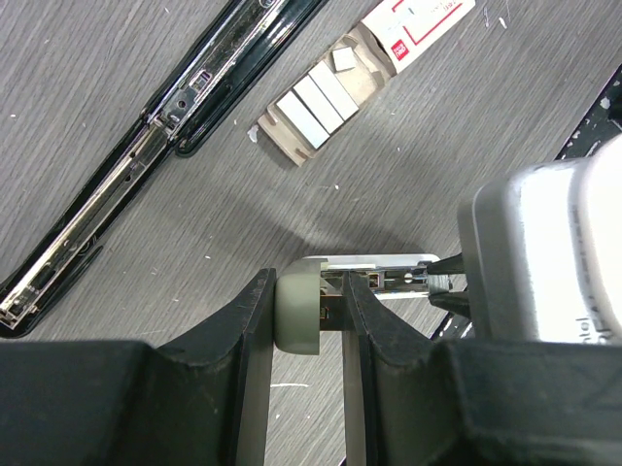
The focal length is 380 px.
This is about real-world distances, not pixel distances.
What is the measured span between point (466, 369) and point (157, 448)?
0.108 feet

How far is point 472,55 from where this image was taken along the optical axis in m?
0.255

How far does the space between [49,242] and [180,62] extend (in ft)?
0.403

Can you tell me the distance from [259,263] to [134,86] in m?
0.128

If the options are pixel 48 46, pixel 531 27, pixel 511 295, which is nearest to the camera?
pixel 511 295

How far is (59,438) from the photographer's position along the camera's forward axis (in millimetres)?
29

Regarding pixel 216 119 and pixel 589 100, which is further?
pixel 589 100

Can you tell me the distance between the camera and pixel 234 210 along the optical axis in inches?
9.51

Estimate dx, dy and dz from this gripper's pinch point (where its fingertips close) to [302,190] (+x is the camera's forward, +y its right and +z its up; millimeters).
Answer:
(99, -3, 45)

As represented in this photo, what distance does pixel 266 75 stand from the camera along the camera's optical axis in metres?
0.231

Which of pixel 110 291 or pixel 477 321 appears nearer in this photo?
pixel 477 321

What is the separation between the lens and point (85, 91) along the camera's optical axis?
0.212 m

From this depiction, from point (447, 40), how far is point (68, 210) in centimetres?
25.2

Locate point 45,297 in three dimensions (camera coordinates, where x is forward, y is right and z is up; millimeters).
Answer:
(205, -145, -34)

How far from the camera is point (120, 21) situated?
20.9cm

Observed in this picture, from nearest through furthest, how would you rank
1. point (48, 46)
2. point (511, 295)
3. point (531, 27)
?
point (511, 295) < point (48, 46) < point (531, 27)

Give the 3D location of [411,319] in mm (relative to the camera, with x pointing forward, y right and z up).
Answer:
(283, 75, -63)

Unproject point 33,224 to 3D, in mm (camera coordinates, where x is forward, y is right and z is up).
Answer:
(219, -161, 6)

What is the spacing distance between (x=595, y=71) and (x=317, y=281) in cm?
28.7

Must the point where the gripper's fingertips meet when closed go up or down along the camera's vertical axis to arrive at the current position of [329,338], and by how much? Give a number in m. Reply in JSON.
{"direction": "down", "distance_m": 0.057}

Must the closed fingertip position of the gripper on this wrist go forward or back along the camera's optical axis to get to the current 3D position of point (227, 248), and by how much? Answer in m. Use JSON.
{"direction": "forward", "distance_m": 0.095}

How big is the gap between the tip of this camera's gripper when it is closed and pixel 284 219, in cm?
10.4

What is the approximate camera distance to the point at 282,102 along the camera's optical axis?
0.228 metres

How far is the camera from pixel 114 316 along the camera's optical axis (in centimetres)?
23.8

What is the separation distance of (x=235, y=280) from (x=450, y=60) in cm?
20.4

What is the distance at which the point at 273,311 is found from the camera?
12.3 cm

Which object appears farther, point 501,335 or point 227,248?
point 227,248
